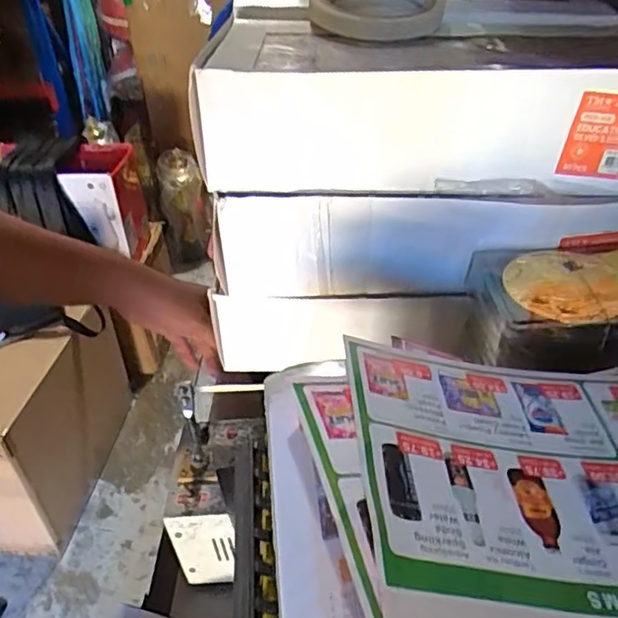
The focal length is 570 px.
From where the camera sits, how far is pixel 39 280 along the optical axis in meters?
0.51

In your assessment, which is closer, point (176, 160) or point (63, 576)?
point (63, 576)

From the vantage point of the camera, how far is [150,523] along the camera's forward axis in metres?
1.55

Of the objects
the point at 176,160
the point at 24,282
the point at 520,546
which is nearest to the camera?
the point at 520,546

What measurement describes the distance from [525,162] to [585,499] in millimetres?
190

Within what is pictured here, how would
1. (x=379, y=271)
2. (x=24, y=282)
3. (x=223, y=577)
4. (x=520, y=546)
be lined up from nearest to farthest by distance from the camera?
(x=520, y=546), (x=379, y=271), (x=24, y=282), (x=223, y=577)

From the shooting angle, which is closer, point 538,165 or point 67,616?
point 538,165

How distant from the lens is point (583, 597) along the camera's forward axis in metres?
0.17

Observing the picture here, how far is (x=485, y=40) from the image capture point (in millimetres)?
409

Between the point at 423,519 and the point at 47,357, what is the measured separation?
1.50 m

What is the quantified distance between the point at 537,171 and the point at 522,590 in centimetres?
23.0

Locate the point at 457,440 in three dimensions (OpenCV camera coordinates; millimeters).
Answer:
(55, 49, 211)

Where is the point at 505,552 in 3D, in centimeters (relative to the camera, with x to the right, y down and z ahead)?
(6.1, 7.6, 17.7)

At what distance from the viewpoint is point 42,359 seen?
149.2cm

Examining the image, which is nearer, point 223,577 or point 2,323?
point 223,577

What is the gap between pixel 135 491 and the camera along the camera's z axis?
5.356 ft

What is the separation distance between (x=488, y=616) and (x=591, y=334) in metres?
0.18

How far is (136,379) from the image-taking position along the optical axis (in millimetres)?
2059

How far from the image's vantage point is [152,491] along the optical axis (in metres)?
1.62

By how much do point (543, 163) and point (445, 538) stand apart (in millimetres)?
225

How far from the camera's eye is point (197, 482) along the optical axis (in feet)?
1.75

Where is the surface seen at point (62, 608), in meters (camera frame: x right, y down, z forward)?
(-0.595, 0.723, 1.373)

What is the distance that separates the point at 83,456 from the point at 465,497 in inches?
66.71
